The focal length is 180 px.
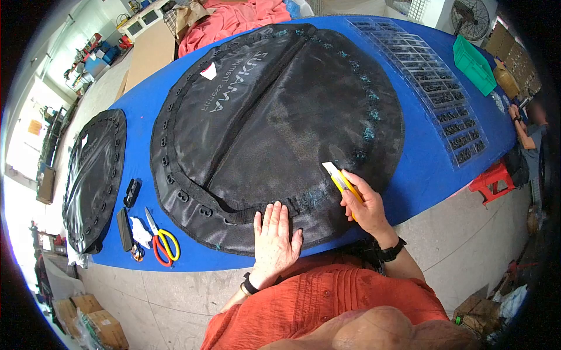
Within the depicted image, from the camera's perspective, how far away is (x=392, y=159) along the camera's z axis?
0.410 m

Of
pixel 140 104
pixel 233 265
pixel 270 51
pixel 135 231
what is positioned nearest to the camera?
pixel 233 265

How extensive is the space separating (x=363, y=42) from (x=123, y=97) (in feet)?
4.346

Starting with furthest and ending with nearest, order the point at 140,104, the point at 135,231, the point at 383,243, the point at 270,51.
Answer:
the point at 140,104
the point at 270,51
the point at 135,231
the point at 383,243

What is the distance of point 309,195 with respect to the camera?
42.6 centimetres

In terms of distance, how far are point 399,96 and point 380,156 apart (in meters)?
0.263

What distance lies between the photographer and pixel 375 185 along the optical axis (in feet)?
1.313

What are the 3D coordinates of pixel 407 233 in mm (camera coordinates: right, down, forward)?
(890, 436, 950)

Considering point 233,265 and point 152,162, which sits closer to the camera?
point 233,265

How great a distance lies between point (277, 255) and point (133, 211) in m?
0.539

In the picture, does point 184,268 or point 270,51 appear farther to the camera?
point 270,51

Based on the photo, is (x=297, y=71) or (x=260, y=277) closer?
(x=260, y=277)

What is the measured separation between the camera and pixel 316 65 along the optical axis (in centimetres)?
54.8

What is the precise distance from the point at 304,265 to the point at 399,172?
1.156 feet

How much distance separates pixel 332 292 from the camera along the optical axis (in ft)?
0.794

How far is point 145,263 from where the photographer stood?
41.4cm

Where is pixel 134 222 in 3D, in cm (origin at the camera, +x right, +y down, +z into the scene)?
(-50.2, 18.1, 45.7)

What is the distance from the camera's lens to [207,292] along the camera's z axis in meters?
1.026

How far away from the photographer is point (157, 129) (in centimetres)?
57.4

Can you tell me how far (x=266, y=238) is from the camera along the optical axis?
37.6 centimetres

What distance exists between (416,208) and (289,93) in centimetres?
50.7

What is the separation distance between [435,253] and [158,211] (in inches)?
65.84

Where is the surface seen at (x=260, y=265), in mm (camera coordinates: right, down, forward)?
(-41, 216, 367)
